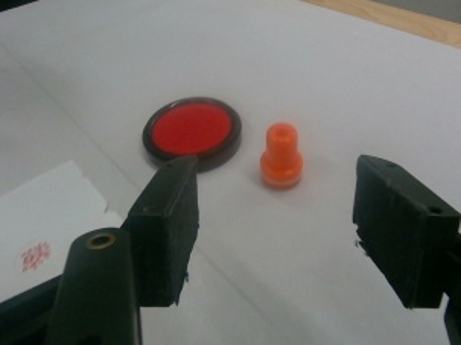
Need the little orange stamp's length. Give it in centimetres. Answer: 4.0 cm.
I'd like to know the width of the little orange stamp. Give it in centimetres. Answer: 2.5 cm.
